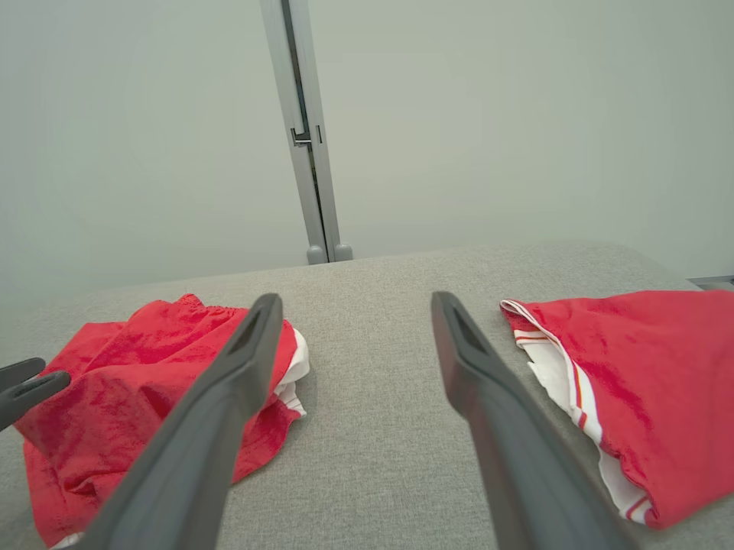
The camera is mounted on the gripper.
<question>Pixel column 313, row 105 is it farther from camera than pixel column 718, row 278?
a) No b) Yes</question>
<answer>a) No</answer>
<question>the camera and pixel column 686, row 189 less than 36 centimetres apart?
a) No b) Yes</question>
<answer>a) No</answer>
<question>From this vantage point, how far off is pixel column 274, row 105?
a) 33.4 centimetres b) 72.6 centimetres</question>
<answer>b) 72.6 centimetres</answer>
